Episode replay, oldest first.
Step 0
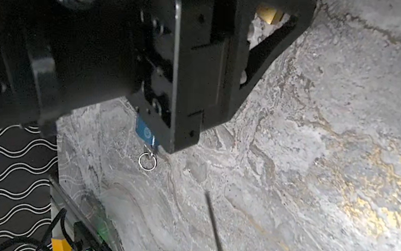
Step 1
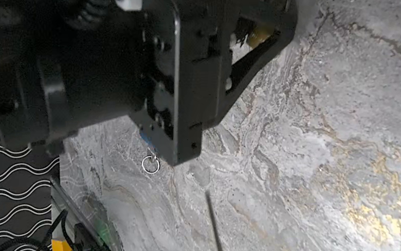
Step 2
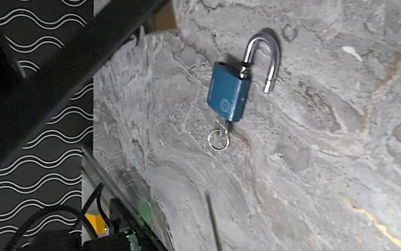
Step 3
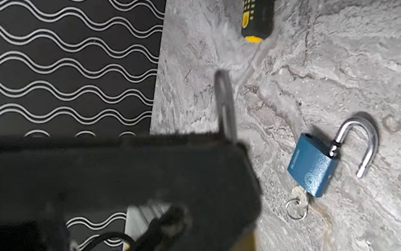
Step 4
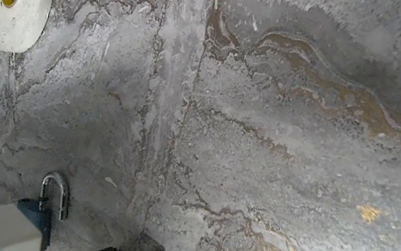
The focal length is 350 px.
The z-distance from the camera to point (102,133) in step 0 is 0.484 m.
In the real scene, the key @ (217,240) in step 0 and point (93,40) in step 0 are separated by 0.198 m, point to point.
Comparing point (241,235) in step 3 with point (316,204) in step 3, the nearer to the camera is point (241,235) in step 3.
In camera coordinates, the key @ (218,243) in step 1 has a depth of 0.268 m.
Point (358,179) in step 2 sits 0.190 m from the camera.
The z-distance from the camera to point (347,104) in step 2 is 0.192 m.
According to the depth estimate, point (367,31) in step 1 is 0.163 m from the camera.
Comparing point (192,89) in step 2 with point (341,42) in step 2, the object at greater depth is point (192,89) in step 2.
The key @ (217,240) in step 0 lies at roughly 0.278 m from the camera.
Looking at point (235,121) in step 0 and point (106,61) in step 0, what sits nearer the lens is point (106,61) in step 0.
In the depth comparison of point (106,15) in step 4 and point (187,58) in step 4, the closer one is point (187,58) in step 4.
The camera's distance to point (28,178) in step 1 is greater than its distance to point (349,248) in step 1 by 0.568 m.
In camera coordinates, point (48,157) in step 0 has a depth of 0.767 m.
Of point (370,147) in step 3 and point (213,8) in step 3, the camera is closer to point (370,147) in step 3.
